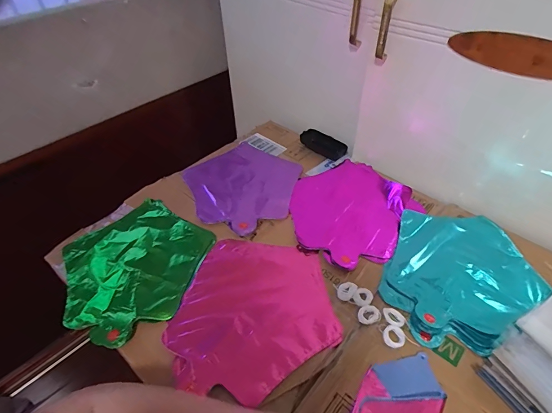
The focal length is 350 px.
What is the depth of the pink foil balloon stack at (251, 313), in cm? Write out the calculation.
Endpoints: (162, 334), (342, 334)
True span ≈ 26.1 cm
Span in pixels = 342 - 162 = 180 px
Depth = focal length · true span / span in pixels = 350 · 26.1 / 180 = 50.8 cm
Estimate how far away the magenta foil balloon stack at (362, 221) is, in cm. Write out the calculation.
Endpoints: (294, 186), (397, 243)
True span ≈ 21.8 cm
Span in pixels = √((397 - 294)² + (243 - 186)²) = 118 px
Depth = focal length · true span / span in pixels = 350 · 21.8 / 118 = 64.7 cm
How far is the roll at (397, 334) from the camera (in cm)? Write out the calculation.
Endpoints: (393, 325), (393, 348)
True span ≈ 3.2 cm
Span in pixels = 348 - 325 = 23 px
Depth = focal length · true span / span in pixels = 350 · 3.2 / 23 = 48.7 cm
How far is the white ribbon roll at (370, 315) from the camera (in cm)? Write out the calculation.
Endpoints: (357, 315), (381, 315)
True span ≈ 3.5 cm
Span in pixels = 381 - 357 = 24 px
Depth = focal length · true span / span in pixels = 350 · 3.5 / 24 = 51.0 cm
